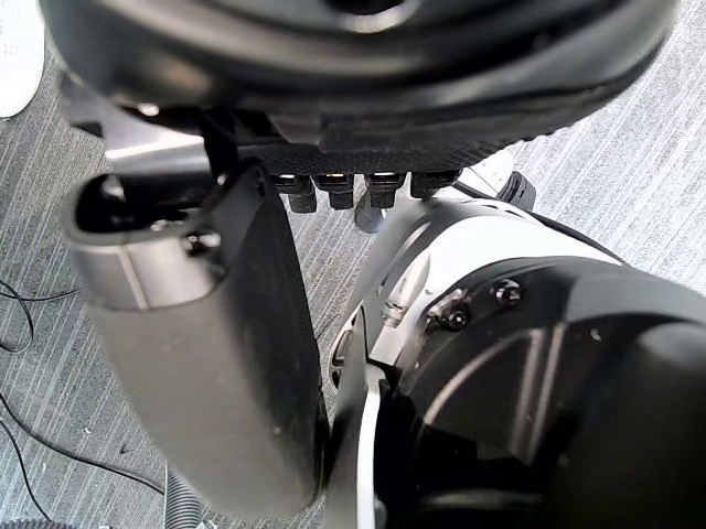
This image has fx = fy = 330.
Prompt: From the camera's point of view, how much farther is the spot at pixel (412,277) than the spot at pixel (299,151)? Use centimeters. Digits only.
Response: 5.8

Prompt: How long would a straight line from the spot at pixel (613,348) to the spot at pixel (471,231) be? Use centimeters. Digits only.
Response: 6.5

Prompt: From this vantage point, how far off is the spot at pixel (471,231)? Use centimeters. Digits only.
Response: 13.7

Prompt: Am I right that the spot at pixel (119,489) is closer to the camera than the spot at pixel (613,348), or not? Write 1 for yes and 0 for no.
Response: 0

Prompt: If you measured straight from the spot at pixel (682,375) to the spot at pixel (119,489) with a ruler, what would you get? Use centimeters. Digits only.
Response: 100.1

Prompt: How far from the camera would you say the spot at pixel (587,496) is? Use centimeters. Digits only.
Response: 7.9

